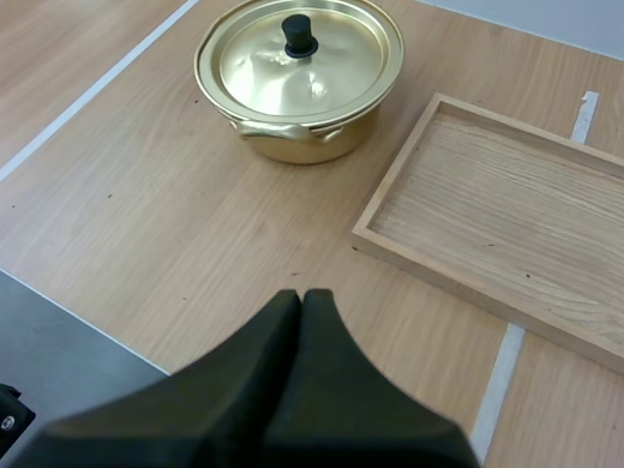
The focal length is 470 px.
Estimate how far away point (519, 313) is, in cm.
31.5
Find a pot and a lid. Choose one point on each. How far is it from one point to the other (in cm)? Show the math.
Pot: pixel (297, 120), depth ≈ 33.8 cm
Lid: pixel (329, 66), depth ≈ 36.8 cm
Gap across the image ≈ 5.1 cm
Depth gap = 36.8 - 33.8 = 3.0 cm
Straight-line distance = √(gap across the image² + depth gap²) = √(5.1² + 3.0²) = 5.9 cm
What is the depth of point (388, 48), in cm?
38.0
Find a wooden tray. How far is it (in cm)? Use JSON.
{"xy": [557, 239], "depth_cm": 35.3}
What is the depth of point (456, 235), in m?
0.357
